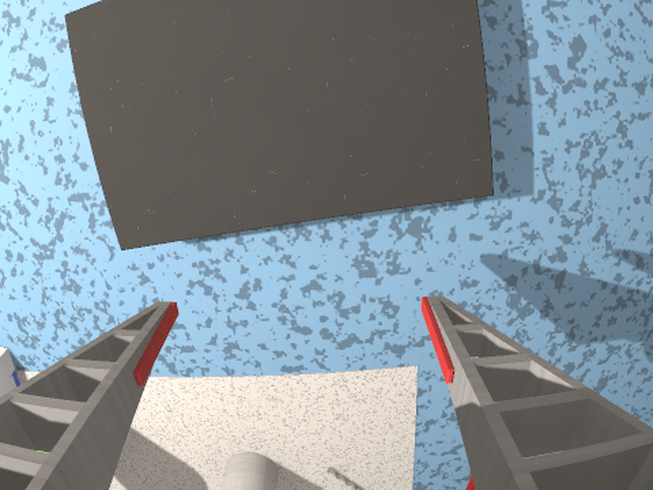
**Question:** What's the distance from my viewpoint to the box located at (279, 110), in inches?
**Answer:** About 7.6 inches.

**Question:** What's the distance from my viewpoint to the spot at pixel (504, 308), in inches?
**Answer:** About 10.8 inches.

**Question:** What's the distance from my viewpoint to the spot at pixel (497, 290), in inches?
**Answer:** About 10.6 inches.

